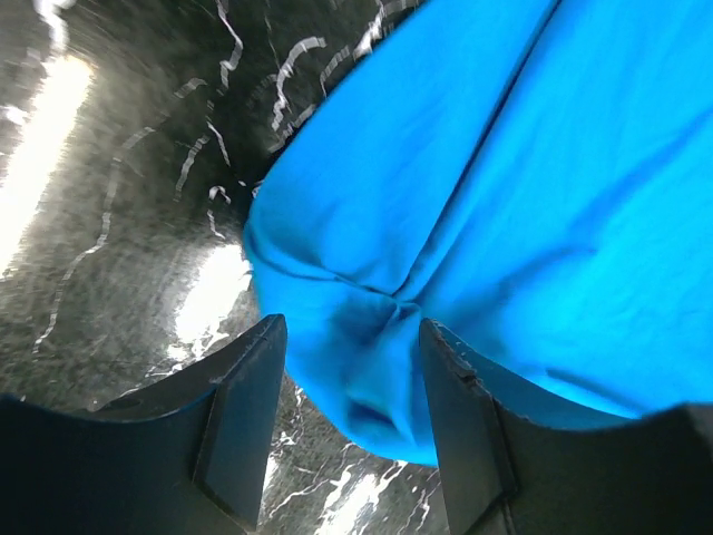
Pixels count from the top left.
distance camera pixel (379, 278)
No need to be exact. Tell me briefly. I'd say 20 cm.
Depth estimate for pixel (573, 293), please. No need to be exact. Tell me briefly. It's roughly 23 cm from the lens.
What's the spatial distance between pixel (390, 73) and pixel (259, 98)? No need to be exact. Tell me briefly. About 6 cm apart.
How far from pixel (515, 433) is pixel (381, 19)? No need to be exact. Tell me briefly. Just about 18 cm.
